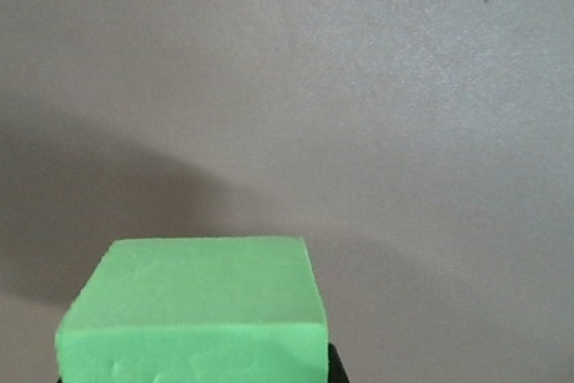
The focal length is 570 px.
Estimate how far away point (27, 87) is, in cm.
21.2
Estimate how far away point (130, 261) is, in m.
0.156
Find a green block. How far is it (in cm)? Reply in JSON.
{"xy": [192, 341], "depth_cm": 11.9}
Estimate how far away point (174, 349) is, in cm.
11.9
